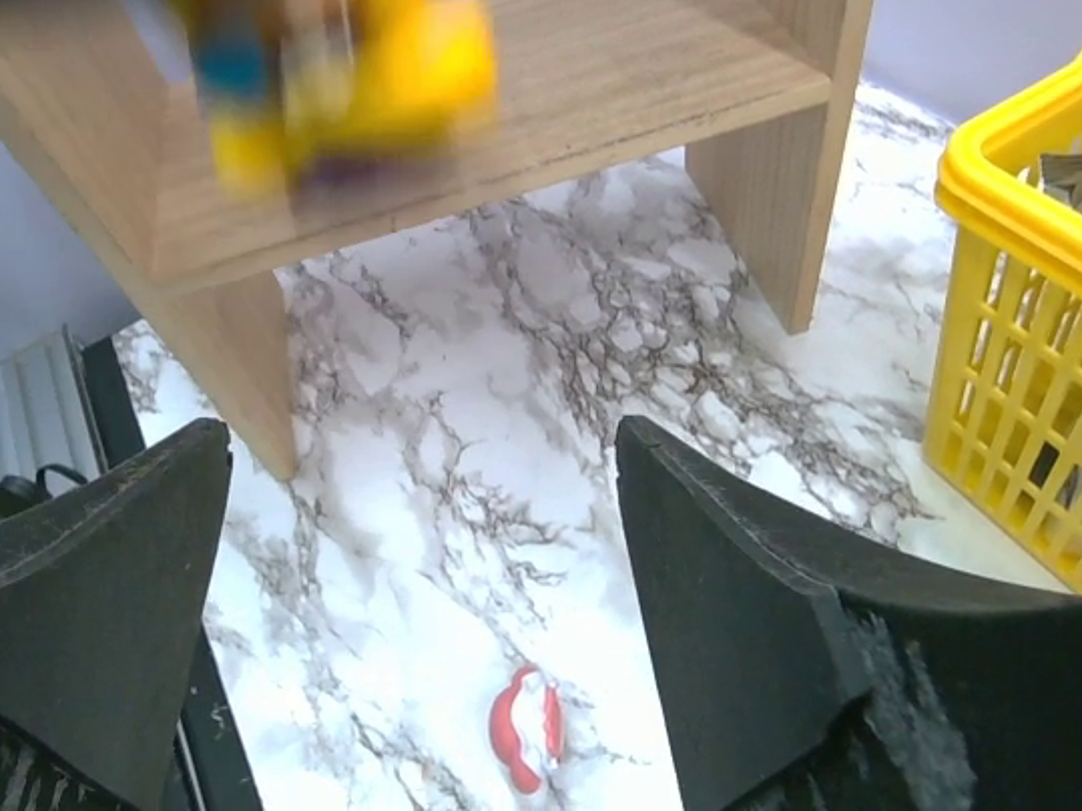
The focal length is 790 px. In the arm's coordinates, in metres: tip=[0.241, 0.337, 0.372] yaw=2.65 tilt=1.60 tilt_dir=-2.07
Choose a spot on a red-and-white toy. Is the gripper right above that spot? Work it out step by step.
Red-and-white toy: at (528, 741)
Going straight down, the gripper lands at: (418, 437)
Offset right in the picture ≈ -0.015 m, after correcting for the viewing angle (in raw pixels, the point is right of the landing spot)
Offset up in the picture ≈ 0.020 m, after correcting for the viewing angle (in raw pixels, the point is below the landing spot)
Picture right, in the arm's axes = (cos(yaw), sin(yaw)) = (cos(2.65), sin(2.65)) = (-0.882, 0.472)
Picture up, in the arm's axes = (-sin(yaw), cos(yaw)) = (-0.472, -0.882)
Move = offset right * picture right + offset up * picture up = -0.015 * (-0.882, 0.472) + 0.020 * (-0.472, -0.882) = (0.004, -0.025) m
Goal = tip + move = (0.241, 0.337) + (0.004, -0.025) = (0.245, 0.312) m
Length of the move = sqrt(0.004^2 + (-0.025)^2) = 0.025 m
Lined up (within 0.02 m)? 0.025 >= 0.02, so no
